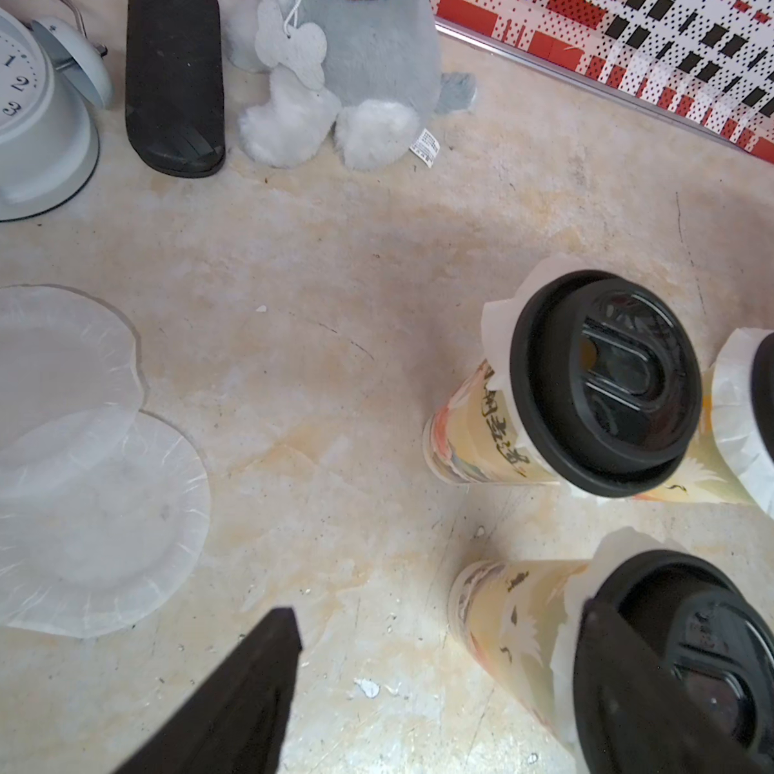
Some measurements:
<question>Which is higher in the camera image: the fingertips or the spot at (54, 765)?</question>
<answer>the fingertips</answer>
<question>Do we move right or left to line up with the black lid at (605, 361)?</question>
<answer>right</answer>
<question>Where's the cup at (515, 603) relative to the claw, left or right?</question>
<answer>right</answer>
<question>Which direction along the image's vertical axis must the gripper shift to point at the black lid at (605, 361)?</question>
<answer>up</answer>
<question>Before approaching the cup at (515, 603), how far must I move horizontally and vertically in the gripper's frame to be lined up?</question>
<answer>right by 3.9cm, down by 10.1cm</answer>
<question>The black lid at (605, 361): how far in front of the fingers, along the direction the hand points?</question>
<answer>about 9.4cm</answer>
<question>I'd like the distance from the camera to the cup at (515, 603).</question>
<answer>about 21.6cm</answer>
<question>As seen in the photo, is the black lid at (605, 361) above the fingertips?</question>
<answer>yes</answer>
